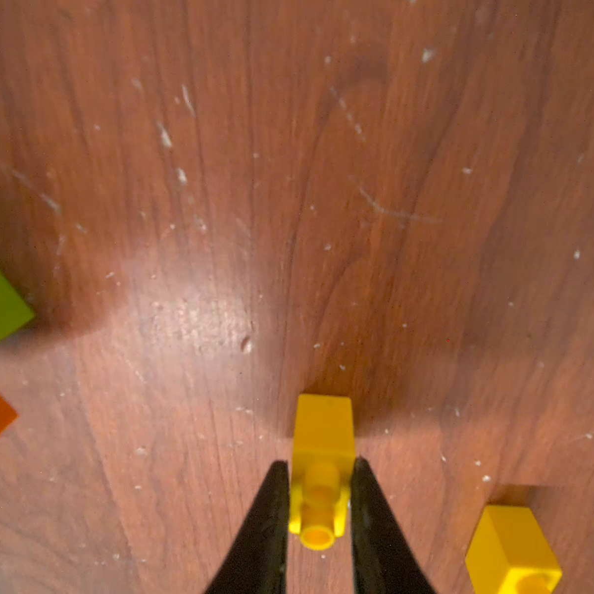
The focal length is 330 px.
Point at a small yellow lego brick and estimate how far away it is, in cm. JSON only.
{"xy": [512, 562], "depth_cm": 10.1}
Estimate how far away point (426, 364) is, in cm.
9.0
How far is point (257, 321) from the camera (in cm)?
8.6
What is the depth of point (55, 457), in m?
0.111
